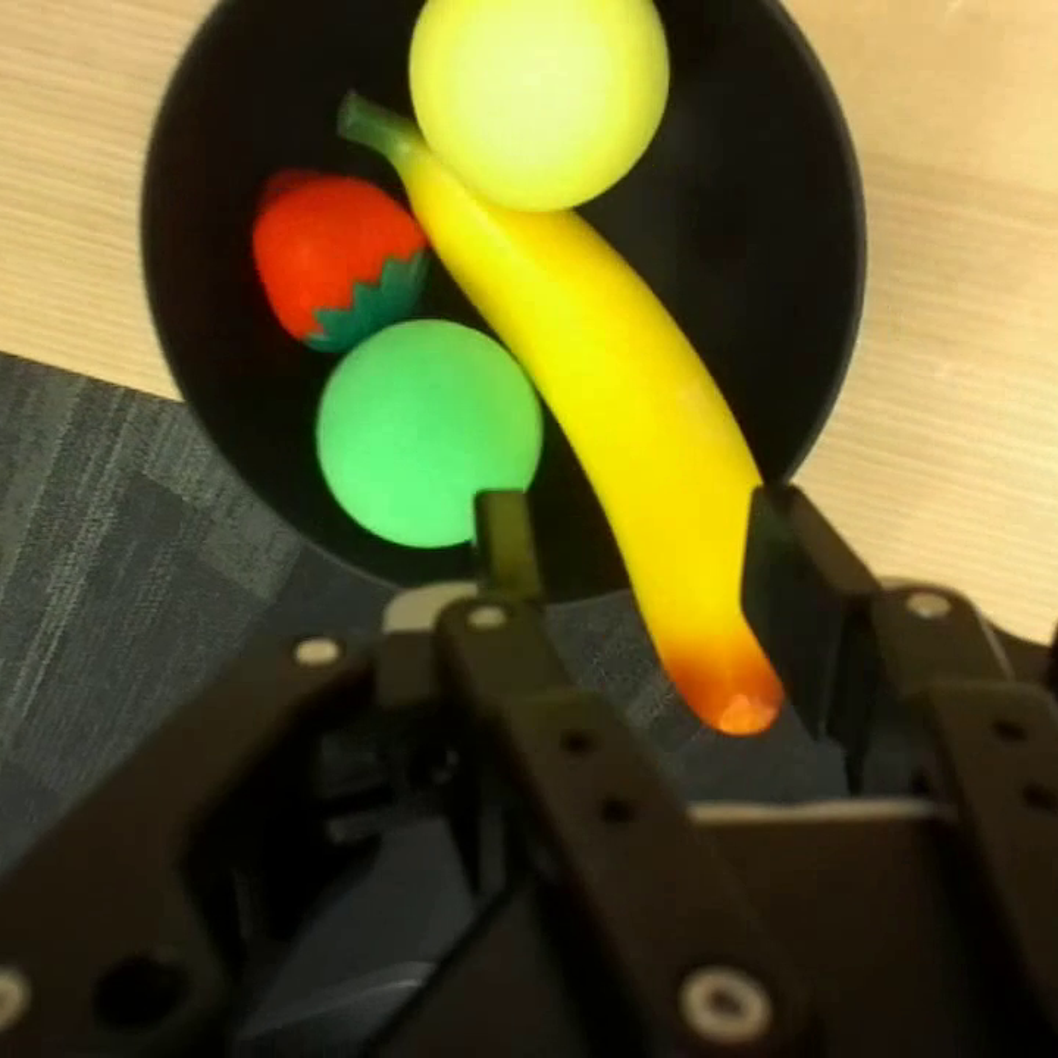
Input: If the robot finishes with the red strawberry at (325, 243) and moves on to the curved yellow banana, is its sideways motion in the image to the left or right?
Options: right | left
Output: right
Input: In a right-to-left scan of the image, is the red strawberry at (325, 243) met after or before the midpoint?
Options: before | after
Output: after
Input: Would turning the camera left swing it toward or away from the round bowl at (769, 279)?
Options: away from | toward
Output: away from
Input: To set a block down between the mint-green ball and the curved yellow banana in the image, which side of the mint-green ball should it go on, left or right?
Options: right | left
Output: right
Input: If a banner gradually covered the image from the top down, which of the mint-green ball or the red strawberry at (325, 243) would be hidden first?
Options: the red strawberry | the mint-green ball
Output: the red strawberry
